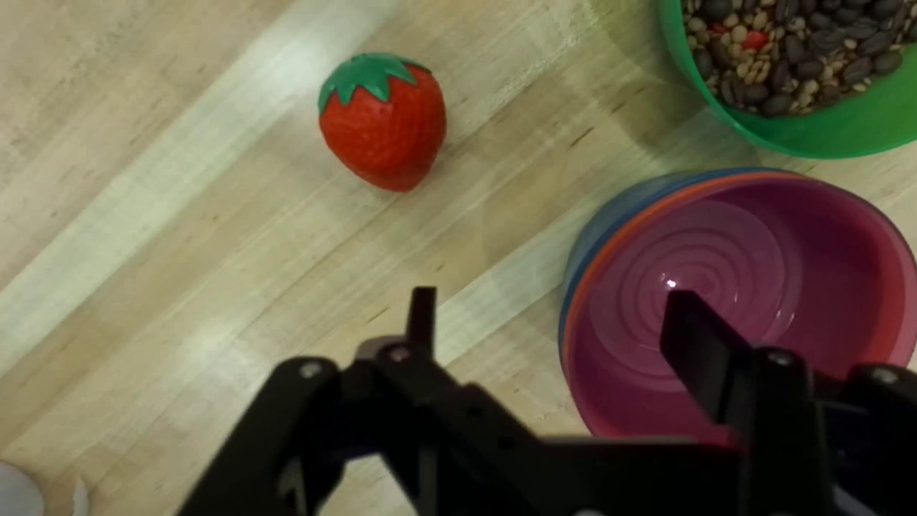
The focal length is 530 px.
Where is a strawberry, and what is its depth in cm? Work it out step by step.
Position in the image: (380, 97)
Endpoints: (321, 87), (440, 146)
Size in pixels = sqrt((440 - 321)^2 + (146 - 87)^2) = 133 px
Actual size: about 4.5 cm
Depth = focal length * actual size / size in pixels = 530 * 4.5 / 133 = 17.9 cm
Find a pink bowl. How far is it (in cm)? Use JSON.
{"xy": [791, 255], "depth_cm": 21.7}
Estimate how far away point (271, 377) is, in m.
0.108
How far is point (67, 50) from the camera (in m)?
0.200
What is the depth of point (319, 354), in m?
0.252
